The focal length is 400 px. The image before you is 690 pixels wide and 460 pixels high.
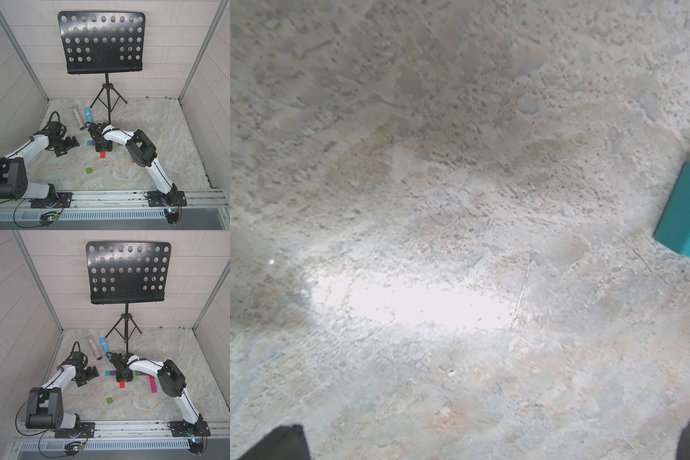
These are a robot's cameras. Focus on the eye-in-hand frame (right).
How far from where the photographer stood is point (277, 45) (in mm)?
92

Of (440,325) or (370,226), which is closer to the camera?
(370,226)

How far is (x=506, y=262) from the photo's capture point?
0.133 meters

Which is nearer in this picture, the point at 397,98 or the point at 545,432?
the point at 397,98

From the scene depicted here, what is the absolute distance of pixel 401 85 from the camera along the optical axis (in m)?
0.102

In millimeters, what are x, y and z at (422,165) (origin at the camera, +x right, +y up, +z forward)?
(-10, 17, 112)

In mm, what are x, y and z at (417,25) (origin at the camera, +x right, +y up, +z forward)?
(-10, 47, 98)

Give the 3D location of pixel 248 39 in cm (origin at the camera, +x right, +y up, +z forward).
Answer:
(-4.5, 3.9, 9.0)

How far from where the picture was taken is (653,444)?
8.02 inches

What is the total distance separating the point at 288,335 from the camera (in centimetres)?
12.0

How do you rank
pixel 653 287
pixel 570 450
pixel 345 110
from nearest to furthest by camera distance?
1. pixel 345 110
2. pixel 653 287
3. pixel 570 450

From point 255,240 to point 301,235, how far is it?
10 mm

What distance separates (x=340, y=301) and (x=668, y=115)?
0.119 metres

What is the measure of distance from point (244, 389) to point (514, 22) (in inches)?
4.80

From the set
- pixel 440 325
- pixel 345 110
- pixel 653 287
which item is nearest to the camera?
pixel 345 110

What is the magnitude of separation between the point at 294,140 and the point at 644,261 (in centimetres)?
12.8

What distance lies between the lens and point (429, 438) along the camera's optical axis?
152 millimetres

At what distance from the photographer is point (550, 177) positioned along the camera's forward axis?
0.410 feet

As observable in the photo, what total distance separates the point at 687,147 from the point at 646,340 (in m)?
0.081

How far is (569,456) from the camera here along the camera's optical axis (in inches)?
7.26

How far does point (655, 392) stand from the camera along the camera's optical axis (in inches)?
7.37

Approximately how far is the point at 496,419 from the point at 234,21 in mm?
146

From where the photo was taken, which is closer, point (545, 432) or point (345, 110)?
point (345, 110)
